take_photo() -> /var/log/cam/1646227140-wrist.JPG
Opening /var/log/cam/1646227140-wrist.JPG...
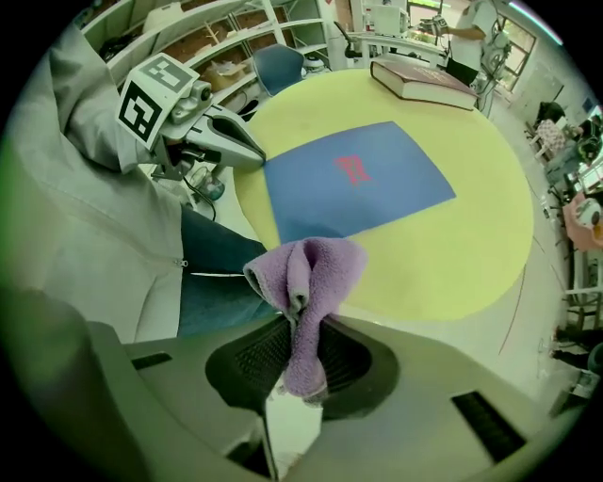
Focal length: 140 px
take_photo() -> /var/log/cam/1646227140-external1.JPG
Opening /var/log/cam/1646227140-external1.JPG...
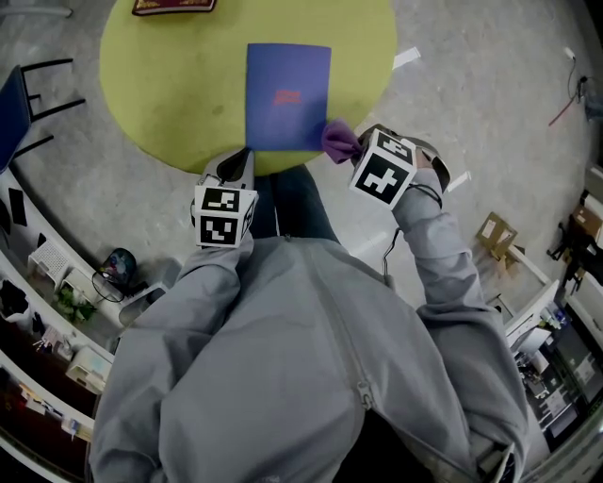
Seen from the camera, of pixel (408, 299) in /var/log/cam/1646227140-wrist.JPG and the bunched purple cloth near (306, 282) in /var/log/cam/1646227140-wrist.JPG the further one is pixel (408, 299) in /var/log/cam/1646227140-wrist.JPG.
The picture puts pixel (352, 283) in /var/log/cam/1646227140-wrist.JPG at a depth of 9.0cm.
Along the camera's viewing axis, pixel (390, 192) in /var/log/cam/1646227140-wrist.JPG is 13.8cm out.
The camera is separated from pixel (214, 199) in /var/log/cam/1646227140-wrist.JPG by 119.7cm.
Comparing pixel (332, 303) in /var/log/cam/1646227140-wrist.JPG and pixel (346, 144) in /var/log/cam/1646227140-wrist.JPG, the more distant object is pixel (346, 144) in /var/log/cam/1646227140-wrist.JPG.
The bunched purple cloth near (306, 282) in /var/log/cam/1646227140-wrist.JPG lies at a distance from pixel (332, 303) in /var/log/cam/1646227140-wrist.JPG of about 2.0cm.
